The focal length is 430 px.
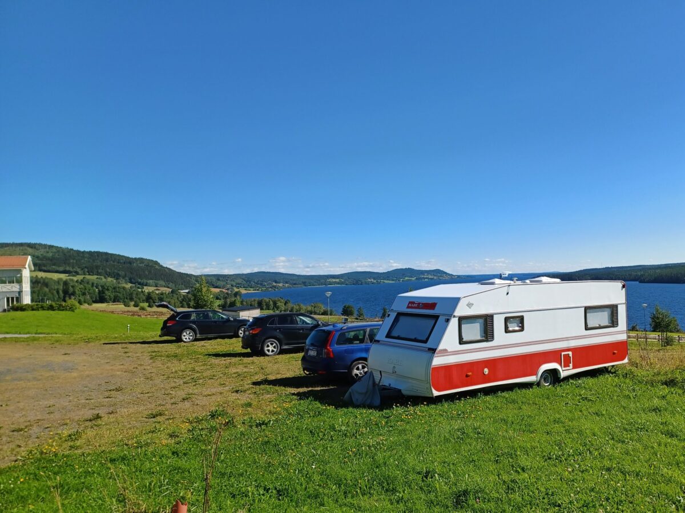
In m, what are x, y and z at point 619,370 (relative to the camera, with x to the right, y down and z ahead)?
(6.86, 2.84, 10.63)

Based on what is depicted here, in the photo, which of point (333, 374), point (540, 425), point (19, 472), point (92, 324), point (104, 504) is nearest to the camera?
point (104, 504)

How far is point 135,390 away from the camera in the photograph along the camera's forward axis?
10.4 m

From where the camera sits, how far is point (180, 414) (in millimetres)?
8062

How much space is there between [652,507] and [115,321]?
122 feet

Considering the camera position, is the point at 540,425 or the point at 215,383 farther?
the point at 215,383

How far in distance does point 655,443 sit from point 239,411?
21.3ft

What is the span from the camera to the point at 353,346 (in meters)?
10.7

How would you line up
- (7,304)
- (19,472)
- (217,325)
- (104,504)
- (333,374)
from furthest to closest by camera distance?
(7,304), (217,325), (333,374), (19,472), (104,504)

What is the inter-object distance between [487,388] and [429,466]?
4800mm

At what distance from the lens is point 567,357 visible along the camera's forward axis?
9.80m

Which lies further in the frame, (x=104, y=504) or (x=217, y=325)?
(x=217, y=325)

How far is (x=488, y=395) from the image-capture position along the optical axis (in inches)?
338

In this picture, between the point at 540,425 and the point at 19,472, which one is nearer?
the point at 19,472

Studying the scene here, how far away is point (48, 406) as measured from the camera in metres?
8.91

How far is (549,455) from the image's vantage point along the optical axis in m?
5.16

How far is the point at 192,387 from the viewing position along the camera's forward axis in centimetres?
1054

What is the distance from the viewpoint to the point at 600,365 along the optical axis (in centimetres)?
1031

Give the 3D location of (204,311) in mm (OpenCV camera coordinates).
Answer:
(-6647, 2645, 20594)

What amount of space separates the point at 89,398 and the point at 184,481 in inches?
254

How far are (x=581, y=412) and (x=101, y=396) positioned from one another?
9.79 m

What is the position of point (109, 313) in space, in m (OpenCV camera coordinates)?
(-21.64, 5.34, 39.91)

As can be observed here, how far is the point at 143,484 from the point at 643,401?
813 centimetres
